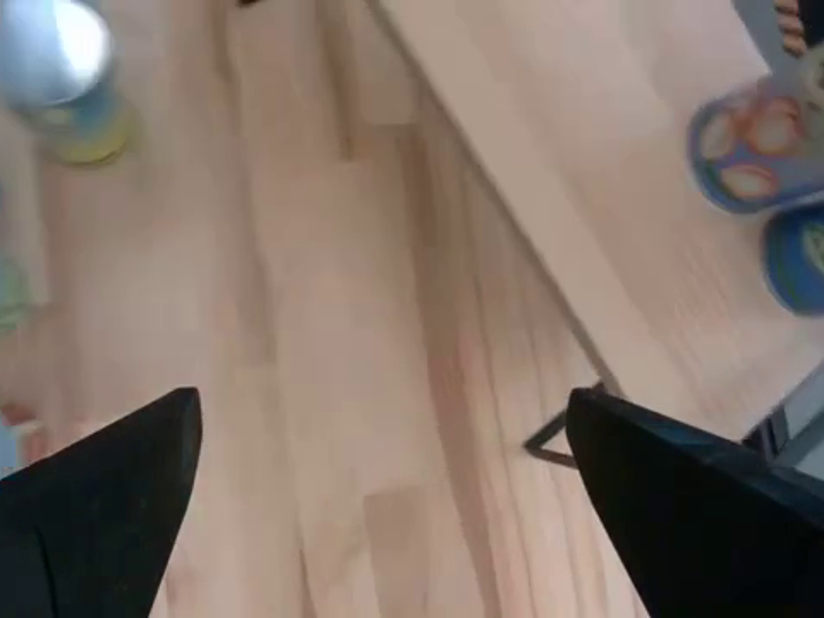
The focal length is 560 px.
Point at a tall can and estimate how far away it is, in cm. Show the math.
Pixel: (38, 45)
Edges: (17, 112), (109, 29)
Span in the image = √((109 - 17)² + (112 - 29)²) = 124 px
Real span ≈ 6.4 cm
Depth = focal length × real span / span in the image = 560 × 6.4 / 124 = 28.9 cm
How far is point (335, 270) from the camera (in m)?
0.40
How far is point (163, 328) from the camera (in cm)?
37.2
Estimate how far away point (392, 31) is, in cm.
27.7
